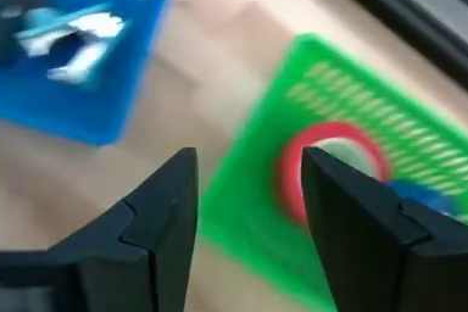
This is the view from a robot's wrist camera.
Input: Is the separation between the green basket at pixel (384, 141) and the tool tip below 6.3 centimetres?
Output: Nope
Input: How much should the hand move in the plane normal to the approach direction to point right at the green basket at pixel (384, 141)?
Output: Right: 8.5 centimetres / down: 4.8 centimetres
